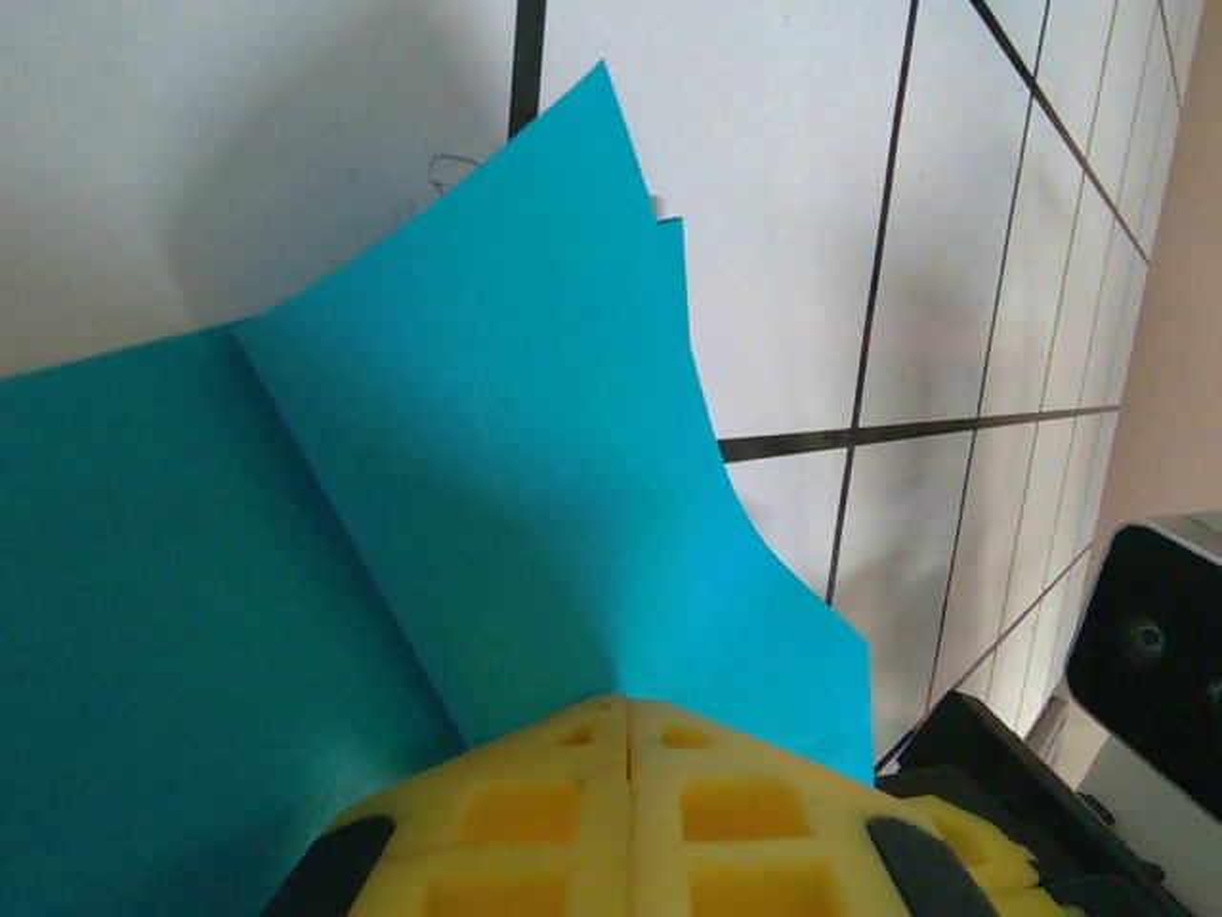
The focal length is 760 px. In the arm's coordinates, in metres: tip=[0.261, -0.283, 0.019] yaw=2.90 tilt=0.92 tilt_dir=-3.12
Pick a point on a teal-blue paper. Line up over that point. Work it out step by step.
Teal-blue paper: at (485, 390)
Where the gripper would land: (560, 710)
Offset right in the picture ~ -0.016 m
Offset up in the picture ~ 0.045 m
Picture right, in the arm's axes = (cos(yaw), sin(yaw)) = (cos(2.90), sin(2.90)) = (-0.971, 0.239)
Picture up, in the arm's axes = (-sin(yaw), cos(yaw)) = (-0.239, -0.971)
Move = offset right * picture right + offset up * picture up = -0.016 * (-0.971, 0.239) + 0.045 * (-0.239, -0.971) = (0.005, -0.048) m
Goal = tip + move = (0.261, -0.283) + (0.005, -0.048) = (0.266, -0.331) m
Distance to move = sqrt(0.005**2 + (-0.048)**2) = 0.048 m
Lined up already (within 0.02 m)? 0.048 >= 0.02, so no
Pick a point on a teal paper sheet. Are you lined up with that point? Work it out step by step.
Teal paper sheet: at (214, 682)
Where the gripper would land: (560, 710)
Offset right in the picture ~ -0.042 m
Offset up in the picture ~ 0.025 m
Picture right, in the arm's axes = (cos(yaw), sin(yaw)) = (cos(2.90), sin(2.90)) = (-0.971, 0.239)
Picture up, in the arm's axes = (-sin(yaw), cos(yaw)) = (-0.239, -0.971)
Move = offset right * picture right + offset up * picture up = -0.042 * (-0.971, 0.239) + 0.025 * (-0.239, -0.971) = (0.035, -0.034) m
Goal = tip + move = (0.261, -0.283) + (0.035, -0.034) = (0.296, -0.317) m
Distance to move = sqrt(0.035**2 + (-0.034)**2) = 0.049 m
Lined up (within 0.02 m)? 0.049 >= 0.02, so no
